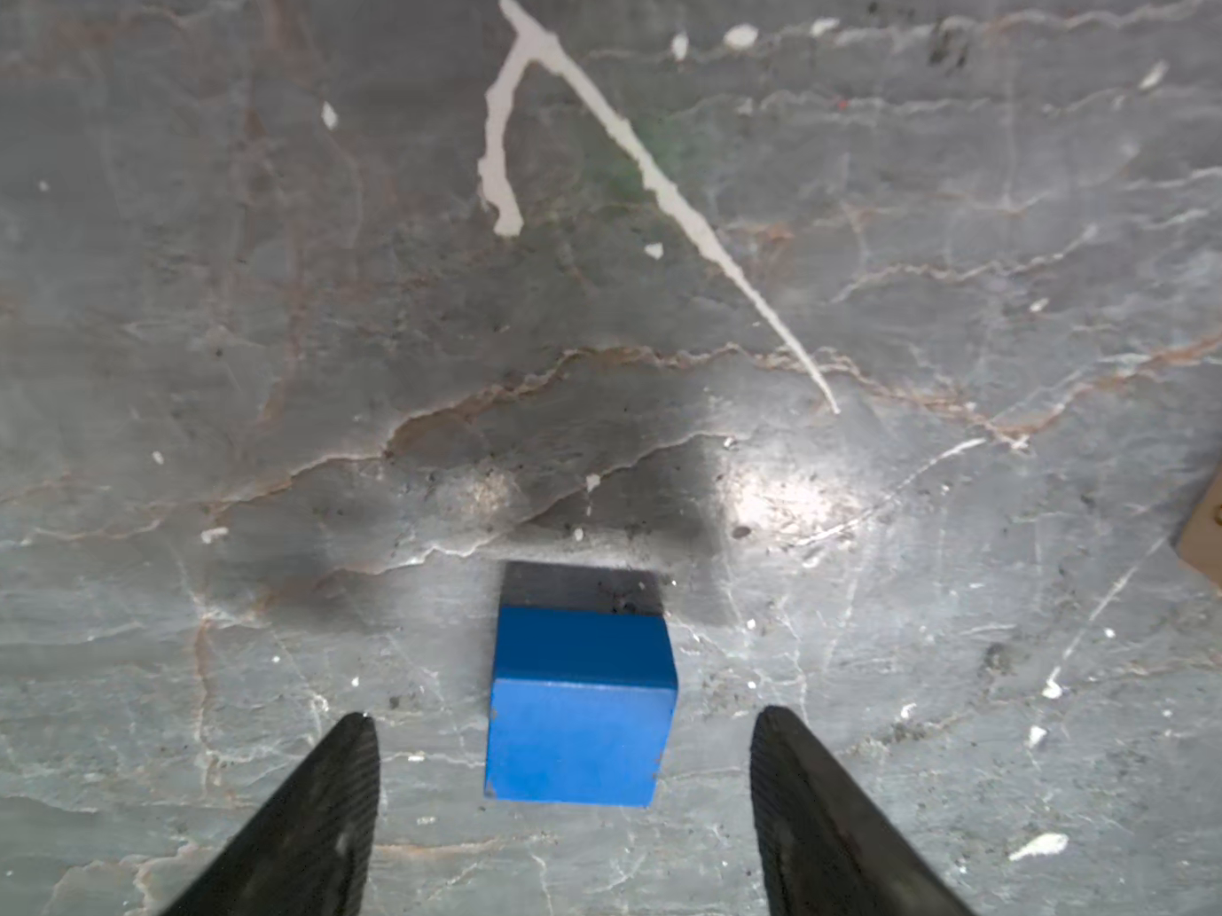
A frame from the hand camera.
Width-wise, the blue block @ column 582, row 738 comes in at 0.029 m.
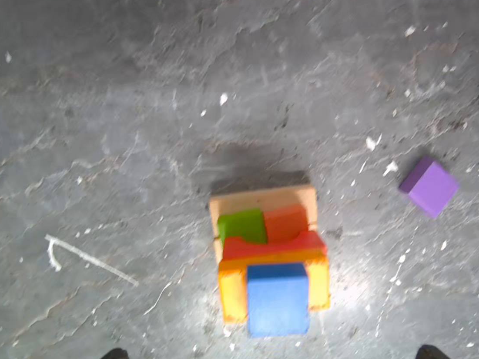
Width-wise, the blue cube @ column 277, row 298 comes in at 0.029 m.
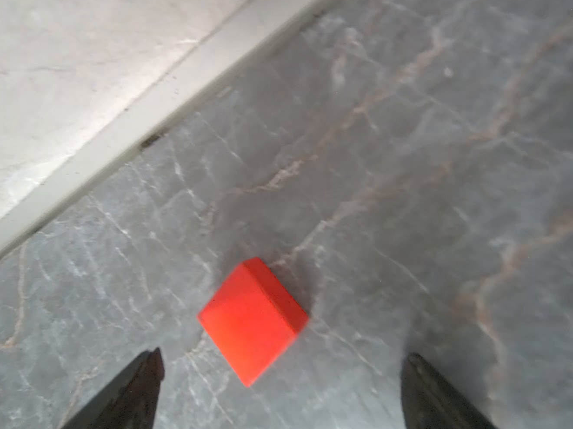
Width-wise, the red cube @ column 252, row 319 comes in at 0.032 m.
